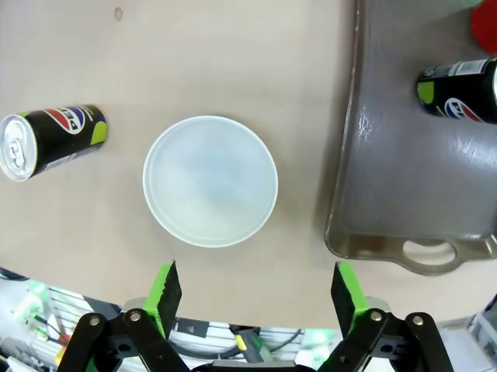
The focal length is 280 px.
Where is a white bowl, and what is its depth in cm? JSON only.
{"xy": [211, 176], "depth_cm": 27.6}
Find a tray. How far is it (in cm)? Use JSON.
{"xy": [416, 180], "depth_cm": 26.5}
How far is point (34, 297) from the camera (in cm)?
50.1
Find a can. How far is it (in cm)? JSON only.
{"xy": [40, 139], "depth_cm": 16.0}
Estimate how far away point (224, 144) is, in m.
0.26
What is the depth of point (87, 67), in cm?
24.4
